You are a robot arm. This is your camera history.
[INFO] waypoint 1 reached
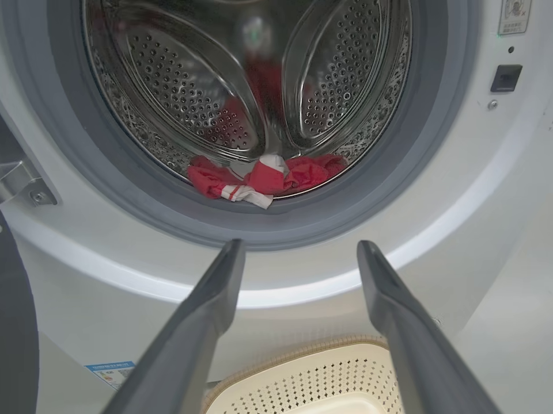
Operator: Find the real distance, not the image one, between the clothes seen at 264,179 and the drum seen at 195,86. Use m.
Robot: 0.331 meters.
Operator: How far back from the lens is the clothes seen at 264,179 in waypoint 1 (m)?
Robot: 0.329 meters.
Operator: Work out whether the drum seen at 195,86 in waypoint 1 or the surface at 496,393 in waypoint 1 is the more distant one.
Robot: The drum seen at 195,86 in waypoint 1.
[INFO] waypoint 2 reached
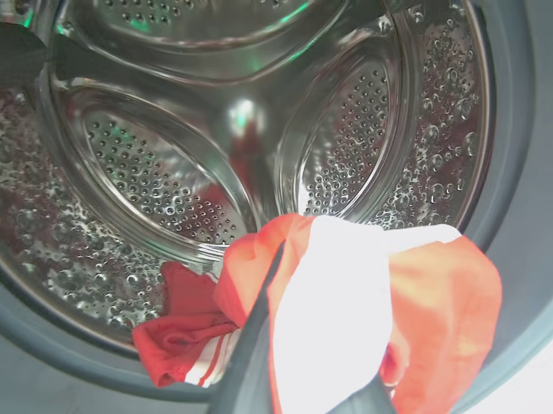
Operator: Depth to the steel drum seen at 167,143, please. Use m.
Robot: 0.437 meters.
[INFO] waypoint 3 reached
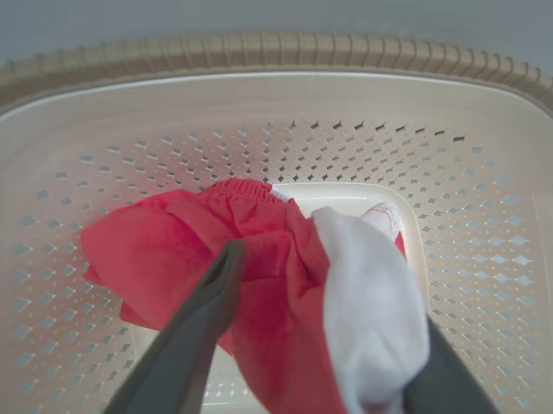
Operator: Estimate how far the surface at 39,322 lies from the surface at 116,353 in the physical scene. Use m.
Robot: 0.058 meters.
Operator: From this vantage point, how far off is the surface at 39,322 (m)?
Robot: 0.152 meters.
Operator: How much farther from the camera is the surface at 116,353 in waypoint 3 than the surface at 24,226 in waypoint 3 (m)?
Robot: 0.044 meters.
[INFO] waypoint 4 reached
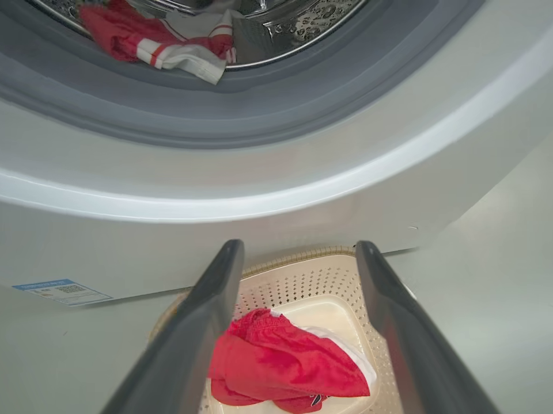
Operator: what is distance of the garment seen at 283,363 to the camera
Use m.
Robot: 0.296 meters.
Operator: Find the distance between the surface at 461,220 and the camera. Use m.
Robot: 0.513 meters.
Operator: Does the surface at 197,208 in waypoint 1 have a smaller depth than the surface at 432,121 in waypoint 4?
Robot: No.
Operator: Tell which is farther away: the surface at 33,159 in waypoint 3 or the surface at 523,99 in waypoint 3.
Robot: The surface at 33,159 in waypoint 3.
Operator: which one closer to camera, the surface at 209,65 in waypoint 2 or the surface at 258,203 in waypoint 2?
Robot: The surface at 209,65 in waypoint 2.
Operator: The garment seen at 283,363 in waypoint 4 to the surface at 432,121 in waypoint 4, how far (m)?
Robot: 0.281 meters.
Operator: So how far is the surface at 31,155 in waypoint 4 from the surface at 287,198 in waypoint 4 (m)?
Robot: 0.189 meters.
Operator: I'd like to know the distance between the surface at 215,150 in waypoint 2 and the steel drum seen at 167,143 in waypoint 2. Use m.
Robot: 0.070 meters.
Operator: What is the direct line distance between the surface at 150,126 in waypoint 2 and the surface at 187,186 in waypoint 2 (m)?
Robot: 0.100 meters.
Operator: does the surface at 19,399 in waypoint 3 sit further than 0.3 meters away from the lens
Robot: No.
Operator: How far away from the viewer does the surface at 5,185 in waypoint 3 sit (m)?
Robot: 0.136 meters.
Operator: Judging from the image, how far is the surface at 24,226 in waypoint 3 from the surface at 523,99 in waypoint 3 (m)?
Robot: 0.247 meters.
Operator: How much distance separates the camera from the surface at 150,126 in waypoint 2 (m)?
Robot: 0.426 meters.
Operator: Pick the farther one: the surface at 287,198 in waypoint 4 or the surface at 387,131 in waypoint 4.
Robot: The surface at 287,198 in waypoint 4.
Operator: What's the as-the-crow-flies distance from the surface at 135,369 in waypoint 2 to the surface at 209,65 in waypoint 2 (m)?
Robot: 0.354 meters.
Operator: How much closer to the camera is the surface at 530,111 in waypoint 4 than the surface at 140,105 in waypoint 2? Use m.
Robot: 0.208 meters.
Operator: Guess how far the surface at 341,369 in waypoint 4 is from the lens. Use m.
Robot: 0.293 meters.
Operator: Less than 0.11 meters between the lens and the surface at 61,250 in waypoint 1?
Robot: No.
